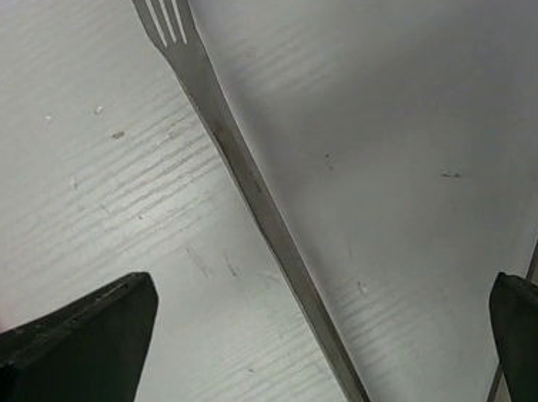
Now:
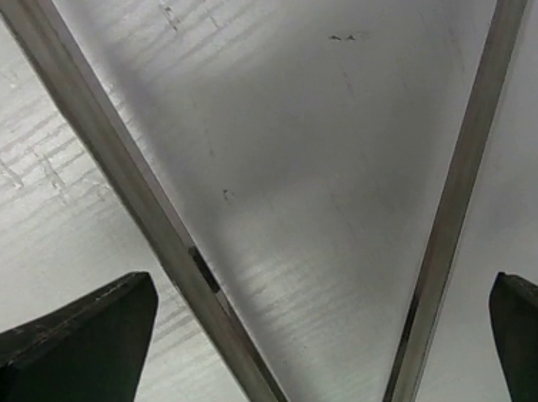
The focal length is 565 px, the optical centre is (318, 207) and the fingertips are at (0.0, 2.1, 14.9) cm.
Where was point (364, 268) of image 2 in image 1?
[461, 345]
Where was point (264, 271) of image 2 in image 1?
[385, 344]
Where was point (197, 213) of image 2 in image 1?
[338, 299]
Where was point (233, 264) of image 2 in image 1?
[362, 338]
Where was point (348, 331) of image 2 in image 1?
[447, 395]
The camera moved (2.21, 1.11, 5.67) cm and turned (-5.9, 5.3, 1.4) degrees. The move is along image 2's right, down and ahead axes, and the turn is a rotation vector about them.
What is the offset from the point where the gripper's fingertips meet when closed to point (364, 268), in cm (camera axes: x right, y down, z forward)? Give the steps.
In image 1: (461, 345)
Lens distortion: small
Corrected for the turn = (461, 345) rotated by (5.9, -5.3, -1.4) degrees = (407, 280)
Disparity in x = 407 - 364 = 43 px
Pixels from centre = 407 - 318 = 89 px
Depth = (focal length * move right - pixels from centre * move ahead) / disparity = (565 * 2.21 - 89 * 5.67) / 43 = (1248.65 - 504.63) / 43 = 744.02 / 43 = 17.3 cm
Right of the camera = (x - centre x) * depth / focal length = (364 - 318) * 17.3 / 565 = 1.4 cm
Down from the camera = (y - centre y) * depth / focal length = (268 - 207) * 17.3 / 565 = 1.9 cm
Offset = (right, down, depth) - fingertips = (1.4, 1.9, 17.3) - (0.0, 2.1, 14.9) = (1.4, -0.2, 2.4) cm
Between the fingers? no
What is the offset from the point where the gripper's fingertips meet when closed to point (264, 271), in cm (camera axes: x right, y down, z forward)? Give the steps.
In image 1: (385, 344)
Lens distortion: small
Corrected for the turn = (385, 344) rotated by (5.9, -5.3, -1.4) degrees = (334, 282)
Disparity in x = 334 - 264 = 70 px
Pixels from centre = 334 - 318 = 16 px
Depth = (focal length * move right - pixels from centre * move ahead) / disparity = (565 * 2.21 - 16 * 5.67) / 70 = (1248.65 - 90.72) / 70 = 1157.93 / 70 = 16.5 cm
Right of the camera = (x - centre x) * depth / focal length = (264 - 318) * 16.5 / 565 = -1.6 cm
Down from the camera = (y - centre y) * depth / focal length = (271 - 207) * 16.5 / 565 = 1.9 cm
Offset = (right, down, depth) - fingertips = (-1.6, 1.9, 16.5) - (0.0, 2.1, 14.9) = (-1.6, -0.2, 1.6) cm
Between the fingers? maybe
